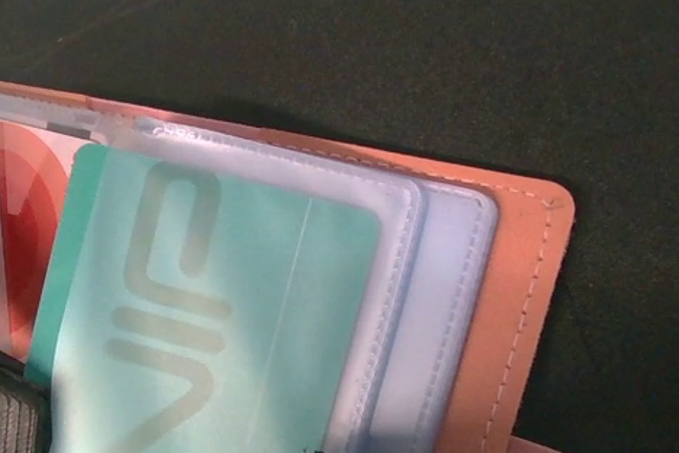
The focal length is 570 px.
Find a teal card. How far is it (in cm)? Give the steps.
Position in the image: (200, 298)
Opposite edges: (28, 373), (320, 443)
Apparent size = sqrt((320 - 28)**2 + (443 - 373)**2) = 300 px
Physical size ~ 5.5 cm
Distance = focal length * physical size / apparent size = 570 * 5.5 / 300 = 10.4 cm
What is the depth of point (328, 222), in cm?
9.5
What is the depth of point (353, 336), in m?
0.093
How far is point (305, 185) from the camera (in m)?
0.096
